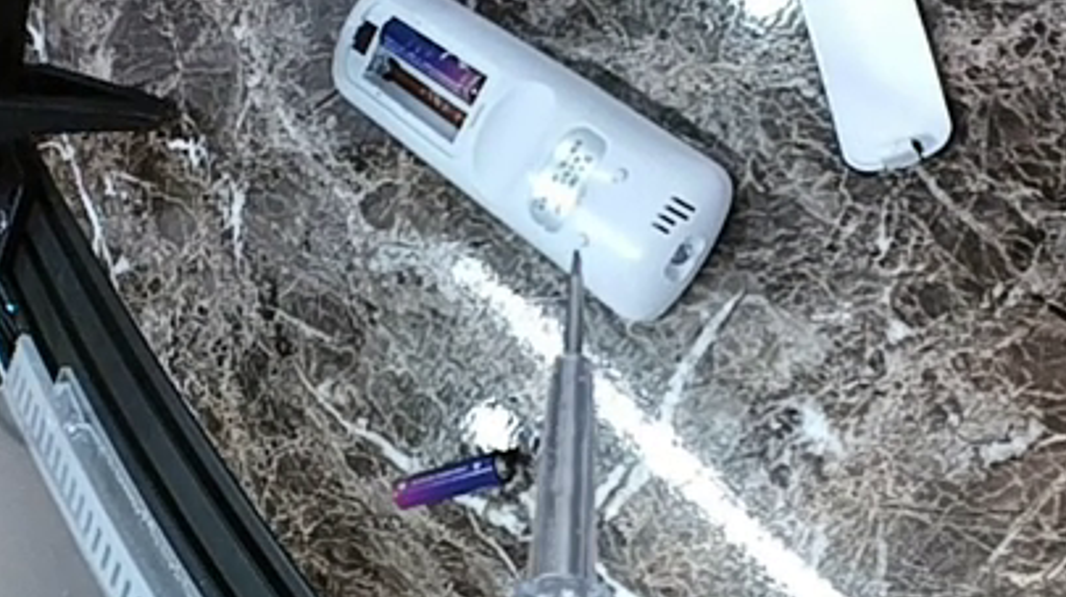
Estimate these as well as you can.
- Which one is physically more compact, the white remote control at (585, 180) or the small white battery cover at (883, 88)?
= small white battery cover
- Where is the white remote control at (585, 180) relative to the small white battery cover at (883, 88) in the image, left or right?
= left
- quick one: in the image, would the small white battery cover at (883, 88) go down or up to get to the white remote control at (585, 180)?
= down
